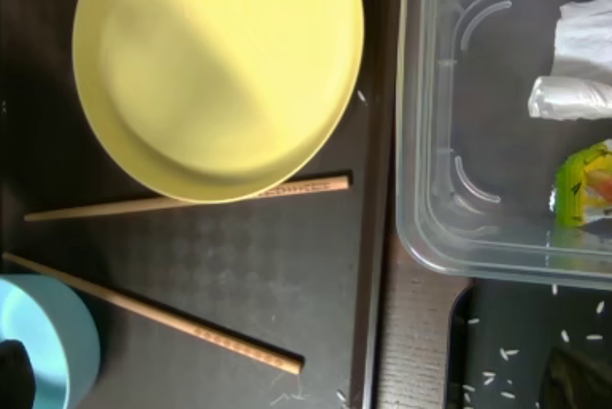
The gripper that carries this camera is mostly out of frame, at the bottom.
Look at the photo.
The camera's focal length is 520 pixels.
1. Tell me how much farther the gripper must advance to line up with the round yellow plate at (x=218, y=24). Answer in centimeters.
That'd be 25.4 cm.
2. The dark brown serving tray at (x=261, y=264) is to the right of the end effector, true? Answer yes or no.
No.
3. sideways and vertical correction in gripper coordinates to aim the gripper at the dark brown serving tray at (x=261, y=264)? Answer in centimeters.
Go 1.3 cm left and 9.7 cm down.
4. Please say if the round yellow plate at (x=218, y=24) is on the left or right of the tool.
Should be left.
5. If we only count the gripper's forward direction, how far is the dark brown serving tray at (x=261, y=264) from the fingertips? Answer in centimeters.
Estimated 20.1 cm.
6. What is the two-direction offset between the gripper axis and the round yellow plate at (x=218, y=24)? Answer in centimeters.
You'd move 3.9 cm left and 3.8 cm up.
